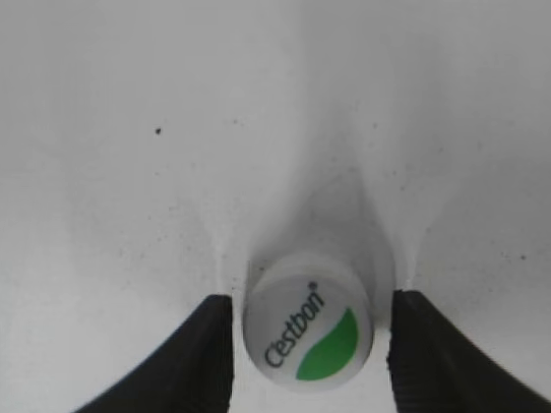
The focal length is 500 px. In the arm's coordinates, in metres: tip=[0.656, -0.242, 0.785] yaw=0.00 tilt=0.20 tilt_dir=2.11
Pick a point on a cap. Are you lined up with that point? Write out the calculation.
Cap: pixel (308, 330)
Where the gripper would land: (312, 330)
Gap right in the image ≈ -0.001 m
Gap up in the image ≈ 0.005 m
Image right, in the arm's axes = (cos(yaw), sin(yaw)) = (cos(0.00), sin(0.00)) = (1.000, 0.000)
Image up, in the arm's axes = (-sin(yaw), cos(yaw)) = (0.000, 1.000)
Move = gap right × image right + gap up × image up = -0.001 × (1.000, 0.000) + 0.005 × (0.000, 1.000) = (-0.001, 0.005) m
Target = tip + move = (0.656, -0.242) + (-0.001, 0.005) = (0.655, -0.237) m
Distance to move = √((-0.001)² + 0.005²) = 0.005 m
Lined up (within 0.02 m)? 0.005 < 0.02, so yes
